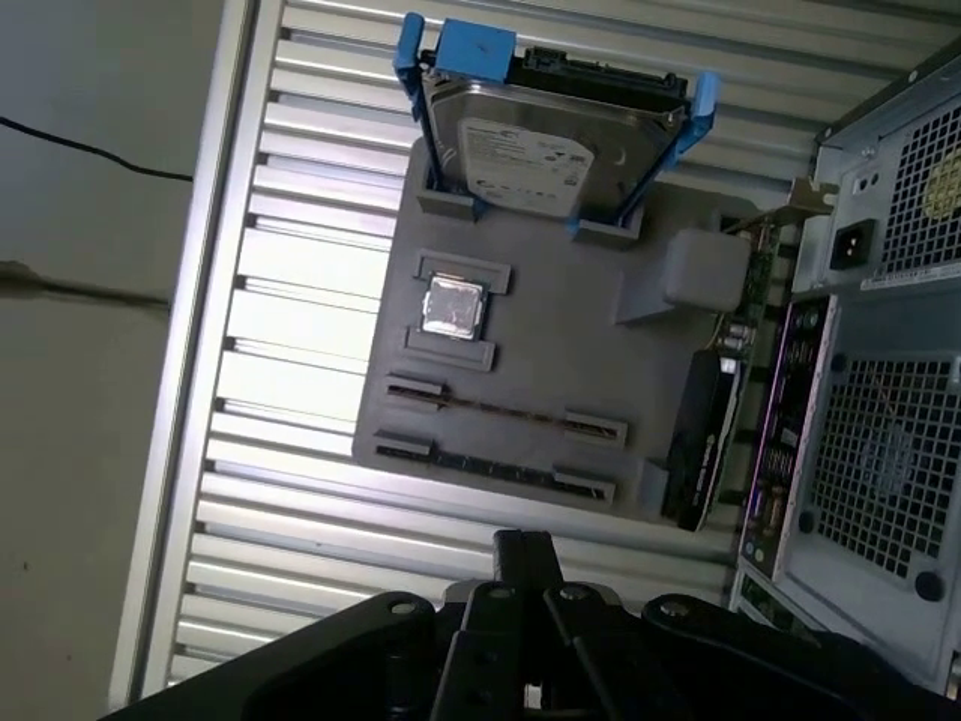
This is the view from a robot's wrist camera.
The small square silver processor chip is at a depth of 35.2 centimetres.
The width across the small square silver processor chip works out to 3.6 centimetres.
